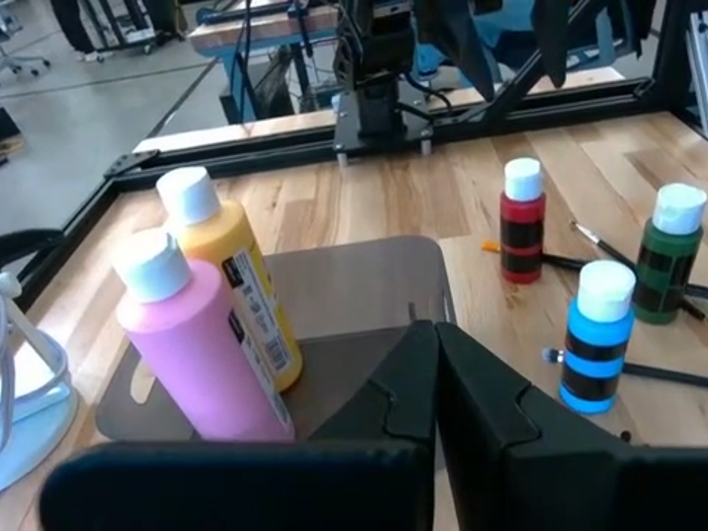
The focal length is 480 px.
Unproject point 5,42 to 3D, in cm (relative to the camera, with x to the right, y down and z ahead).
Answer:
(-348.0, -224.1, 506.1)

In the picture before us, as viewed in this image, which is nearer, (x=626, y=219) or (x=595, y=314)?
(x=595, y=314)

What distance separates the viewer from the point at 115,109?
3.789 m

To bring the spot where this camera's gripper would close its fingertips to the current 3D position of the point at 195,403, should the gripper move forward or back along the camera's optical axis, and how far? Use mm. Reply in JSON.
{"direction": "forward", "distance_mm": 140}

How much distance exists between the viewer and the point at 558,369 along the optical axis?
31.6 cm

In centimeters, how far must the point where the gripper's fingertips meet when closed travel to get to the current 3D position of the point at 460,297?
29.0

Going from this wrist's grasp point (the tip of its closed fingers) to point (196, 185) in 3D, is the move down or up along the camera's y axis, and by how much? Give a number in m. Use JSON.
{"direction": "up", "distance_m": 0.063}

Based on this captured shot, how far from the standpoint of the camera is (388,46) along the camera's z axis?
1.787 feet

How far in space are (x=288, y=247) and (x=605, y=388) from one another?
0.325 m

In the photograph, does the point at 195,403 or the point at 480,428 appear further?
the point at 195,403

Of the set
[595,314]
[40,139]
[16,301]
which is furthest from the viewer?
[40,139]

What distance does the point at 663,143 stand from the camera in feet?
1.678

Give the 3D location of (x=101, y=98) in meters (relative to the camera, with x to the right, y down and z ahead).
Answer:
(-2.076, -1.383, 4.103)

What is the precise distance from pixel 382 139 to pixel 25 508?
49.0cm

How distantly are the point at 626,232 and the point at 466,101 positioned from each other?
36.3 cm

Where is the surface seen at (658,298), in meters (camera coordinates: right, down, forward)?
(0.211, 0.023, 0.312)

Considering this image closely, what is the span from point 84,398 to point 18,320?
84 millimetres

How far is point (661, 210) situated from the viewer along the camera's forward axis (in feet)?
0.930

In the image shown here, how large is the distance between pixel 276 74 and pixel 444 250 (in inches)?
77.15

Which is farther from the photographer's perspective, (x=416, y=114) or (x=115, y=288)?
(x=416, y=114)

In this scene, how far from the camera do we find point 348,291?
0.363m

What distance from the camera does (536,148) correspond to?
21.92 inches

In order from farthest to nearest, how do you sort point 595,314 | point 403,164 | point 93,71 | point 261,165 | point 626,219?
point 93,71, point 261,165, point 403,164, point 626,219, point 595,314

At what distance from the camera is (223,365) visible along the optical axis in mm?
240

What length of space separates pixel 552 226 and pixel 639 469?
1.442 ft

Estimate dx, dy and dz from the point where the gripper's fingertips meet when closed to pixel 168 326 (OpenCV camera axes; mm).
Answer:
(-99, 7, 105)

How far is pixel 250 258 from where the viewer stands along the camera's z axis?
0.289m
